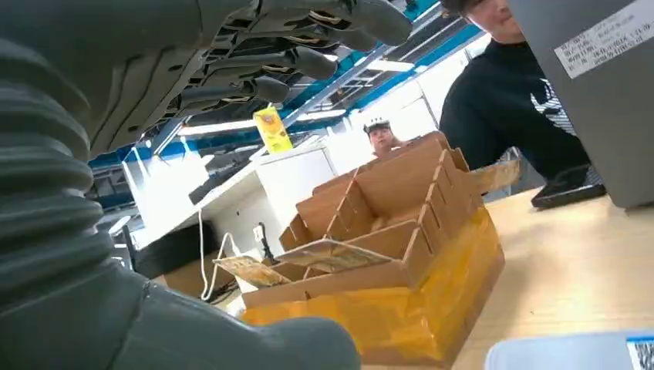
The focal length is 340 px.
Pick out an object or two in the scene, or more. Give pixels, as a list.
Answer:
- tan card (493, 176)

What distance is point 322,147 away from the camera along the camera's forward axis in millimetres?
736
